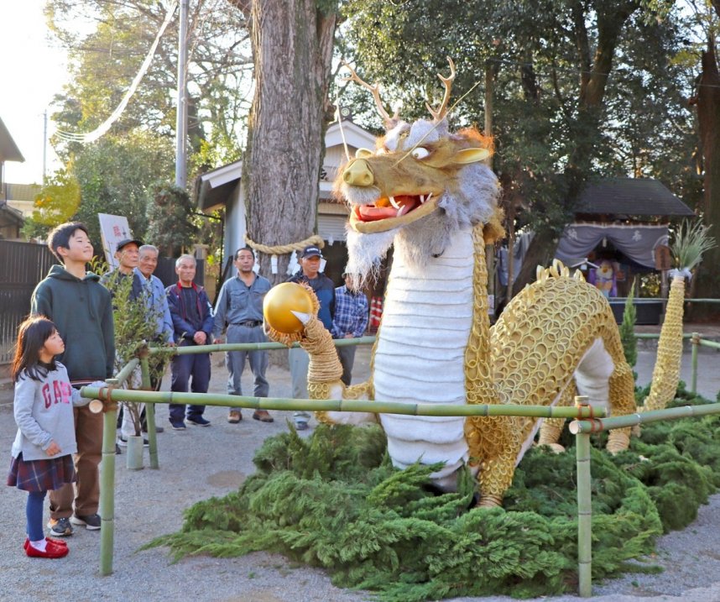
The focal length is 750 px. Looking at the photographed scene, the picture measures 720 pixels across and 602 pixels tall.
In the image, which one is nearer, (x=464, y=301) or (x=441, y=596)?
(x=441, y=596)

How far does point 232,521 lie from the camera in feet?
11.9

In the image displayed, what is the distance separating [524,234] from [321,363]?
1496 cm

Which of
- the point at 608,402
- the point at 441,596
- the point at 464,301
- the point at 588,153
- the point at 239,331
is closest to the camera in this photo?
the point at 441,596

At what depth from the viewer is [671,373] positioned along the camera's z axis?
564cm

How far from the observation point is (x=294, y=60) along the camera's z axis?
9.55 m

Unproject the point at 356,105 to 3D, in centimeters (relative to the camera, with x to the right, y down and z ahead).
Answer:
(-9, -488, 1881)

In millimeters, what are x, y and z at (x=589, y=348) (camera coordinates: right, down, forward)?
(1326, 272, 4359)

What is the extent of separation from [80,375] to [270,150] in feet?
19.9

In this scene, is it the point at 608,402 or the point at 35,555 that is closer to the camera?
the point at 35,555

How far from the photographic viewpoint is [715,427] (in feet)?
18.4

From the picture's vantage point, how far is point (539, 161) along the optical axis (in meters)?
13.8

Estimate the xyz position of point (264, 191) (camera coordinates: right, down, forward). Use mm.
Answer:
(-1220, -1397, 9664)

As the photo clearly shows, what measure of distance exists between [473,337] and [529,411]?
641 mm

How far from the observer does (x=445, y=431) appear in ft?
11.3

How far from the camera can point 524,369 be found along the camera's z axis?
3918mm

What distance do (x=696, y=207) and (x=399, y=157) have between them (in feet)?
68.5

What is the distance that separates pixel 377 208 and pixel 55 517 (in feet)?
7.23

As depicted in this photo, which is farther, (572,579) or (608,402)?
(608,402)

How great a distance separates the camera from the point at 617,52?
52.6 ft

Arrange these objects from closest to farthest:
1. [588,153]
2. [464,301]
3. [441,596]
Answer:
[441,596] < [464,301] < [588,153]

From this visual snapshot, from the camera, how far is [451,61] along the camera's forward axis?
3.53 m

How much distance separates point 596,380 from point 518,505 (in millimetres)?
1516
